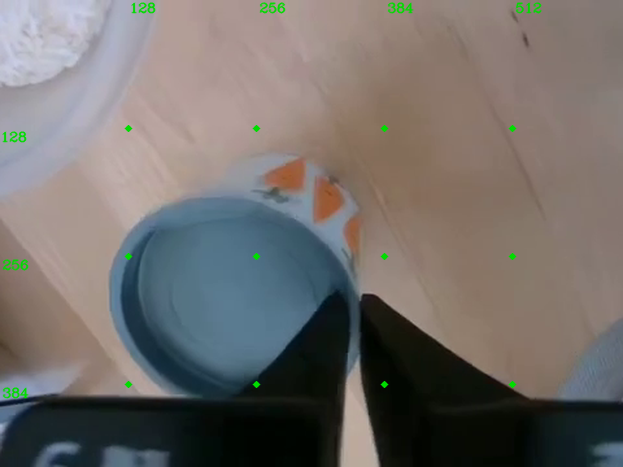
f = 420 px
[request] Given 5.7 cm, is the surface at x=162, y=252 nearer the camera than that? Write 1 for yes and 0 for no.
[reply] 0
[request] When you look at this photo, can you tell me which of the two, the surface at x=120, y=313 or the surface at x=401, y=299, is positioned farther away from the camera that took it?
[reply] surface at x=401, y=299
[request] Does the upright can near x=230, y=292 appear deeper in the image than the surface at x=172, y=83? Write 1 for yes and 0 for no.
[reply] 0
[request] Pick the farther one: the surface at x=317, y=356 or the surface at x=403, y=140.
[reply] surface at x=403, y=140
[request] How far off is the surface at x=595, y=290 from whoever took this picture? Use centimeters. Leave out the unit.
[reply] 14.5
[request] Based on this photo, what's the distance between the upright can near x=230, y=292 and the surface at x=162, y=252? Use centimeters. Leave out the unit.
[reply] 2.1
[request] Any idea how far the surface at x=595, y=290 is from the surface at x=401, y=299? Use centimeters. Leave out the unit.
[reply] 6.6
